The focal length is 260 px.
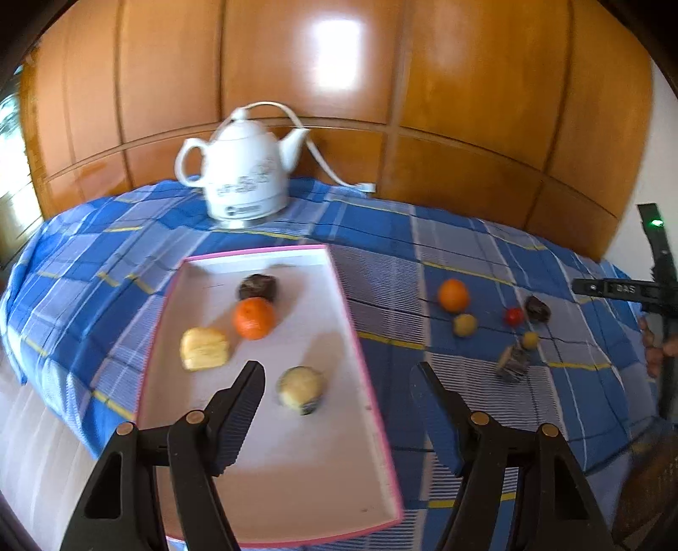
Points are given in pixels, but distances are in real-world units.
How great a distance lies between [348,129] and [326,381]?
47.9cm

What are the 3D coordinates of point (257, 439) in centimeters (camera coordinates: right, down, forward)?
(-6.2, 11.1, 17.2)

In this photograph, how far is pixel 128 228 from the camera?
15.94 inches

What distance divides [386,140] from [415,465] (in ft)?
1.780

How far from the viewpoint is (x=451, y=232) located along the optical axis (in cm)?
44.7

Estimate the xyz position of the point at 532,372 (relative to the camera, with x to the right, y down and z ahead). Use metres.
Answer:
(0.231, 0.091, 0.233)

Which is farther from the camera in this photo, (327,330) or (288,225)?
(288,225)

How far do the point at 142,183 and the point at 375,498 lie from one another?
0.901 meters

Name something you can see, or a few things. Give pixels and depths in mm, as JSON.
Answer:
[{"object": "pink-rimmed white tray", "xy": [365, 382], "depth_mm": 189}, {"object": "white kettle", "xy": [243, 178], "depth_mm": 348}, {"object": "small yellow fruit", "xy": [529, 340], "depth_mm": 253}]

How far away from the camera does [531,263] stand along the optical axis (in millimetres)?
409

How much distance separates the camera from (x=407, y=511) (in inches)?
5.51

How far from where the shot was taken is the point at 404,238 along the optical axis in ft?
1.341

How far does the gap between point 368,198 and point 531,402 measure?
466 millimetres

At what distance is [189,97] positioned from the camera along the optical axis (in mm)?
406

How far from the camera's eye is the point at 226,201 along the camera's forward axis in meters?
0.368

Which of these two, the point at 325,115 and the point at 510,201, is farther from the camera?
the point at 510,201

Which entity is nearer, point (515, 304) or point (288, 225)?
point (515, 304)

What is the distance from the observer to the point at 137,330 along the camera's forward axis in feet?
0.772
